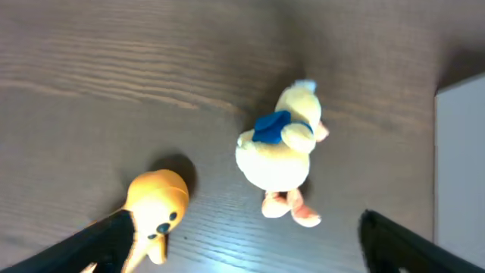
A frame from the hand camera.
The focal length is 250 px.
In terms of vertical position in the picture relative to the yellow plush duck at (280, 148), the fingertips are further down.
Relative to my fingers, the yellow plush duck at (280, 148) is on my right.
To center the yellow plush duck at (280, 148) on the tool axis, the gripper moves 4 centimeters right and 4 centimeters down.
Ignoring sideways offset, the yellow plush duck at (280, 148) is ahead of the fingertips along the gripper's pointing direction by 14 centimeters.
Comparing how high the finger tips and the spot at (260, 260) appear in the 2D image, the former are higher.
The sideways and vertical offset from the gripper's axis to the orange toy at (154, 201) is 8 centimeters left and 8 centimeters down.
